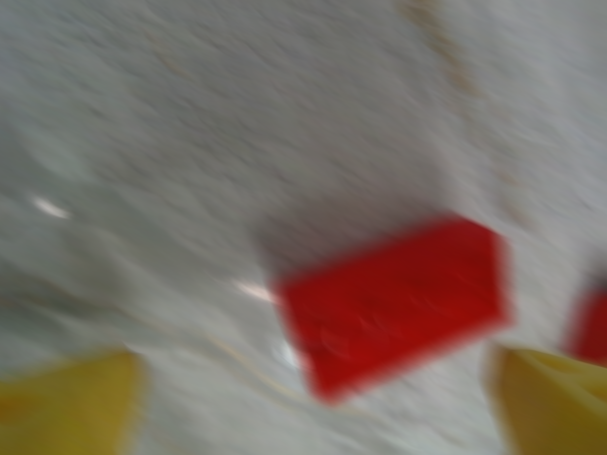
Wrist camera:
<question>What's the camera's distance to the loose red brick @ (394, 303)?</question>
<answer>Roughly 0.103 metres</answer>
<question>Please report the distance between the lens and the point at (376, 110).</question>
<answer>Roughly 0.107 metres</answer>
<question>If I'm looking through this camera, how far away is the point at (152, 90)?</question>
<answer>Roughly 0.091 metres</answer>
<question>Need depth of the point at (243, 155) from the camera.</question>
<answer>Roughly 0.102 metres</answer>
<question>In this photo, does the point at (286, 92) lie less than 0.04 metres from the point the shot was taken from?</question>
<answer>No</answer>
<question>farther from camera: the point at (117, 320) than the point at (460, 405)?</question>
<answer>No</answer>
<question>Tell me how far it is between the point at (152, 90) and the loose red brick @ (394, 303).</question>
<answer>Roughly 0.084 metres</answer>
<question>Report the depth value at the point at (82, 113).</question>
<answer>Roughly 0.089 metres</answer>
